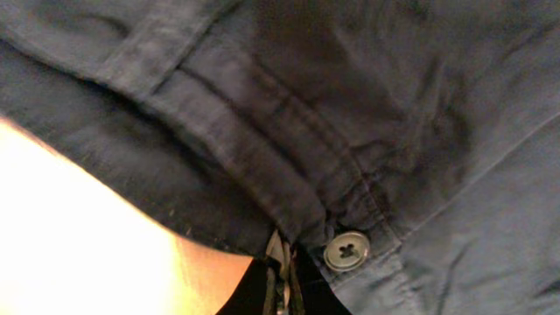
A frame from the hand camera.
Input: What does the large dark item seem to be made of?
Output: Woven fabric
Input: farther from camera: the spot at pixel (208, 177) or the spot at pixel (401, 274)? Use a full sentence.
Output: Between the spot at pixel (208, 177) and the spot at pixel (401, 274), the more distant from the lens is the spot at pixel (401, 274).
Input: What is the distance between the spot at pixel (243, 250) and the grey button at (346, 250), measured point to point? Measure in cm. Reply in plain English.
Output: Straight-line distance, the spot at pixel (243, 250) to the grey button at (346, 250): 4.4 cm.
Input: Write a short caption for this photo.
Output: Close-up of a dark buttoned garment
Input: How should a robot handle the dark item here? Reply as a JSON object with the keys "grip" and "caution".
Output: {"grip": "pinch a fold of the material firmly between the fingers", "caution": "lift slowly and avoid snagging or pulling on the fastening"}
